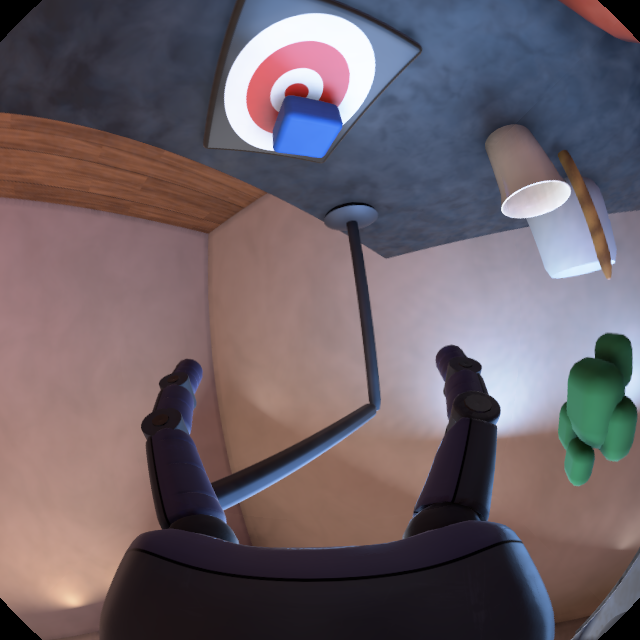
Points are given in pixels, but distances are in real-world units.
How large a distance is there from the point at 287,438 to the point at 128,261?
1.47 metres

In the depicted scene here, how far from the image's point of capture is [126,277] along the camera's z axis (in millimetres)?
1270

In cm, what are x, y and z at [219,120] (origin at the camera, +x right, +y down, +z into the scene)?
(-9.0, -17.8, 16.7)

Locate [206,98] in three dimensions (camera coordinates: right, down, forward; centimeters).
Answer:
(-9.9, -19.3, 14.7)

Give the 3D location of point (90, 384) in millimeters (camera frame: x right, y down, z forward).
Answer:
(-1297, 365, 997)

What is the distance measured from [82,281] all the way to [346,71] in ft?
5.46

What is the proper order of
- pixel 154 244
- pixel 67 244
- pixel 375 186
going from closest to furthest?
pixel 375 186 → pixel 67 244 → pixel 154 244

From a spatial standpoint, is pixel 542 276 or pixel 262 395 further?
pixel 262 395

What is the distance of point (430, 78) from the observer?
0.458 feet

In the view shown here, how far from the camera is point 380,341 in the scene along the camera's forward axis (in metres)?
1.01

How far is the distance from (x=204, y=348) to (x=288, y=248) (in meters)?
0.96

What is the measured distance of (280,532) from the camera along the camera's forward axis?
1.36 meters

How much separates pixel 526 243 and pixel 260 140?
3.048ft

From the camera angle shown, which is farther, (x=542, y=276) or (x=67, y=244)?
(x=67, y=244)

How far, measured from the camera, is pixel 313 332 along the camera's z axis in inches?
47.70

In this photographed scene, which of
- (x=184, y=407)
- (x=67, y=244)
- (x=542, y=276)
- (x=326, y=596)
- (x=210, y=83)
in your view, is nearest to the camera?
(x=326, y=596)

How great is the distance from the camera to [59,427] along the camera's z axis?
0.77 m

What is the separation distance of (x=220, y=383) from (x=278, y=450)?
25.66 inches

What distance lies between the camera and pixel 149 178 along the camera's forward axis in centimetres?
101.7

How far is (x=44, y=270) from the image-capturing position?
0.81 meters

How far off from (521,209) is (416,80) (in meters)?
0.21

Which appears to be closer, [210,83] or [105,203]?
[210,83]

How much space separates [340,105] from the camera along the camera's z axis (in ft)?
0.56
